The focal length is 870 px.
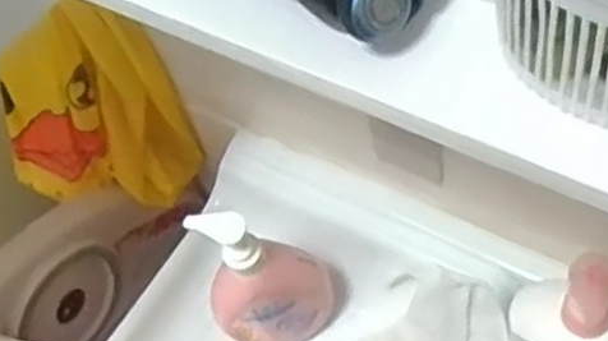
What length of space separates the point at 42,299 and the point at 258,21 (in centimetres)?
35.7

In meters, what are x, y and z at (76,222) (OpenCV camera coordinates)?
(-0.200, 0.046, 0.777)

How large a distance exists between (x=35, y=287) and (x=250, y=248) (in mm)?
262

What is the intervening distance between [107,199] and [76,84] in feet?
0.411

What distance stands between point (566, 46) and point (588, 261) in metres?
0.195

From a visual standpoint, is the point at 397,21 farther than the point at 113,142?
No

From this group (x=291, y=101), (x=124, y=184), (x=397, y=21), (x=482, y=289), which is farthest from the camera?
(x=124, y=184)

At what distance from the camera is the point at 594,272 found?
50.8 centimetres

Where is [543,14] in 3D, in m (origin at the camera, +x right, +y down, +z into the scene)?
(0.098, -0.064, 0.352)

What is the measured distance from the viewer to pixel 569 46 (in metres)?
0.358

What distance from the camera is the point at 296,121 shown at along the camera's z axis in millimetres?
726

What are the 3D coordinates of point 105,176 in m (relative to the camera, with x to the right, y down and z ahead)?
(-0.181, 0.006, 0.808)

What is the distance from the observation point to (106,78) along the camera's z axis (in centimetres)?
72.4

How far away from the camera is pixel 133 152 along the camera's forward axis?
787 mm

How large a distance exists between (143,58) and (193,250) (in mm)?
165

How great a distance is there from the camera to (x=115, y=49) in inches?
27.98

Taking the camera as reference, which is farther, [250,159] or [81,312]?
[81,312]

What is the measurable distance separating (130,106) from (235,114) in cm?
12.7

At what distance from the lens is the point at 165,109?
0.772 metres

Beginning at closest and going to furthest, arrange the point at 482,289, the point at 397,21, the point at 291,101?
1. the point at 397,21
2. the point at 482,289
3. the point at 291,101

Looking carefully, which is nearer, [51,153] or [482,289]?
[482,289]

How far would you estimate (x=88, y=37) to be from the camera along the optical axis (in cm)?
69.2

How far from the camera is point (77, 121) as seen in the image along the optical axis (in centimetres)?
74.5
